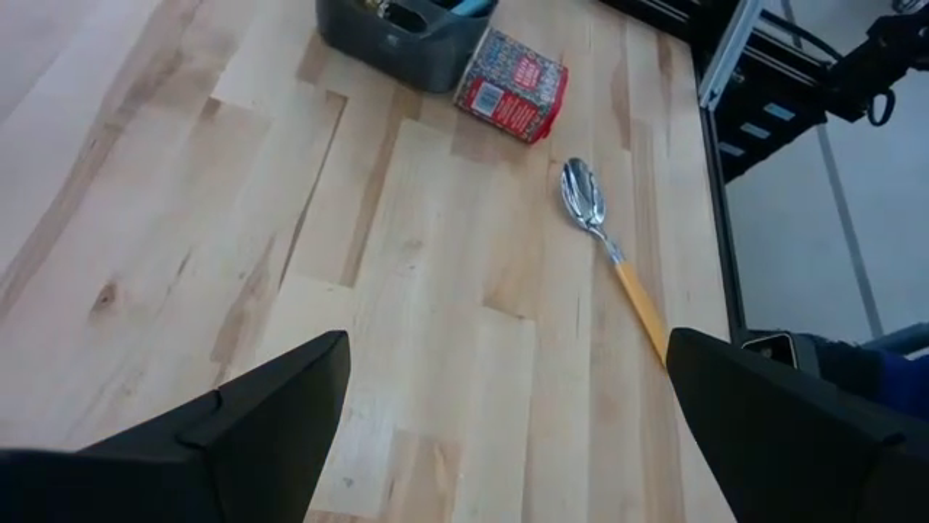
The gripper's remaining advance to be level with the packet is 11.9 in.
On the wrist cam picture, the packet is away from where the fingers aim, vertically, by 2.5 in up.
